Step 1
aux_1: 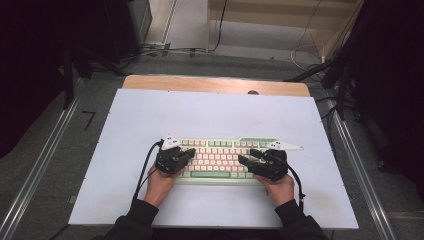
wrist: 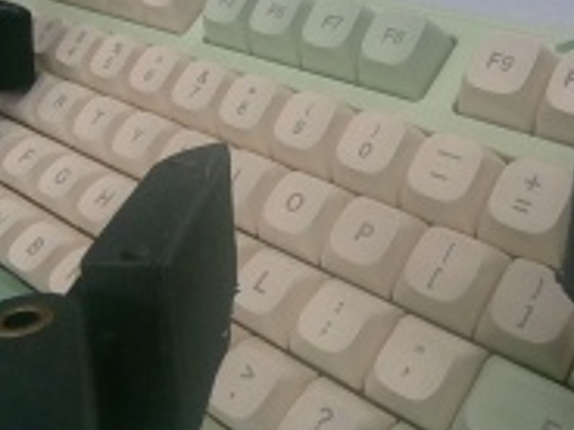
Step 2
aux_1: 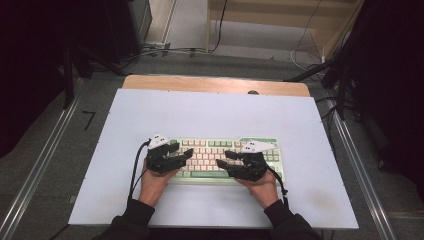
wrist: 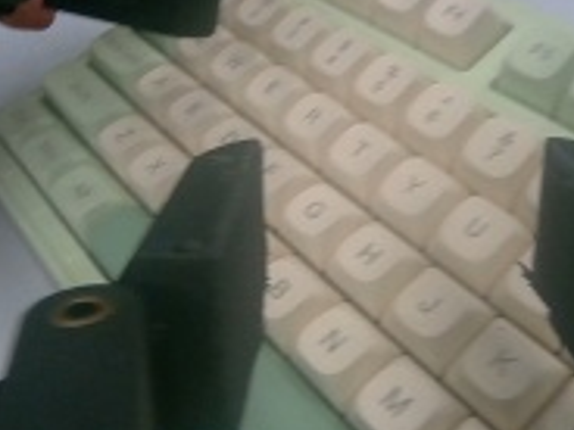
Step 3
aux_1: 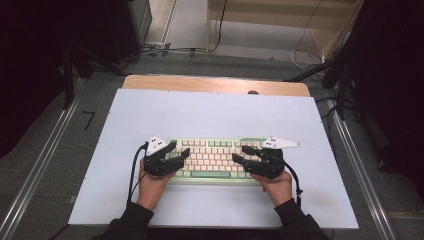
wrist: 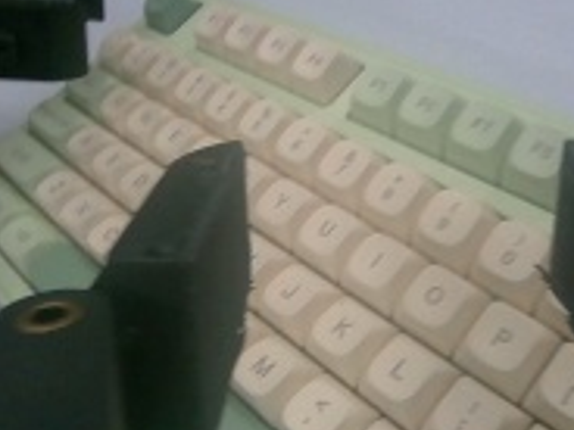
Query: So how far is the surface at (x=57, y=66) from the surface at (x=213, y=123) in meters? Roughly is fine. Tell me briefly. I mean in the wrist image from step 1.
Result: I get 0.07 meters.
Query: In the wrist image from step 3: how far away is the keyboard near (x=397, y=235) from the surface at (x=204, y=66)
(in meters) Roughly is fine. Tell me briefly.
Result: It comes to 0.11 meters.
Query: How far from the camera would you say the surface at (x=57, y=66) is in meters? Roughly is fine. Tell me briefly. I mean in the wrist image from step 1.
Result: Its depth is about 0.22 meters.
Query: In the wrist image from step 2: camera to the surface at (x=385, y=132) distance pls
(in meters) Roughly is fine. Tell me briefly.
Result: Depth: 0.16 meters.
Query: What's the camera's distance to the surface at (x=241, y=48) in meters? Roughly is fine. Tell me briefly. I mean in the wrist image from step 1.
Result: 0.19 meters.
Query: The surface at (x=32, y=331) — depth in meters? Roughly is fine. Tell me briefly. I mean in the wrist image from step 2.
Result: Maybe 0.07 meters.
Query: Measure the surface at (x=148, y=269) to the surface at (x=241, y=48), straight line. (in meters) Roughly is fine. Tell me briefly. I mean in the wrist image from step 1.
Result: Somewhere around 0.13 meters.
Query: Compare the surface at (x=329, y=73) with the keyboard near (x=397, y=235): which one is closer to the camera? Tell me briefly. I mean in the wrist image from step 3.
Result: The keyboard near (x=397, y=235) is the nearer one.
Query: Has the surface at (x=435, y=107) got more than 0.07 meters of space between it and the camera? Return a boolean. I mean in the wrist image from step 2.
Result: True
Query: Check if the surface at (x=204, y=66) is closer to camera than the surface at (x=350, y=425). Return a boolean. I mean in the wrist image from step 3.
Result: False
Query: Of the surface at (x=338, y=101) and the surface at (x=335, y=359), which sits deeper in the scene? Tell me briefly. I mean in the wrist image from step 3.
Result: The surface at (x=338, y=101), it's more distant.
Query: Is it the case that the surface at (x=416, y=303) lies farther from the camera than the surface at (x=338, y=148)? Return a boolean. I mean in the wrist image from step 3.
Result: False
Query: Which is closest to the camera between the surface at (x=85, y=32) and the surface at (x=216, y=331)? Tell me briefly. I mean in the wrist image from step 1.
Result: The surface at (x=216, y=331), by the look of it.
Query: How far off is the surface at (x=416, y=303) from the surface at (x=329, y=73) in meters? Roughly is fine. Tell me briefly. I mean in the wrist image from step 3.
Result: I get 0.09 meters.
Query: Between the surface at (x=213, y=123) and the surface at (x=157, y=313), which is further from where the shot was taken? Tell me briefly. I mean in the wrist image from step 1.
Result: The surface at (x=213, y=123), I'd say.
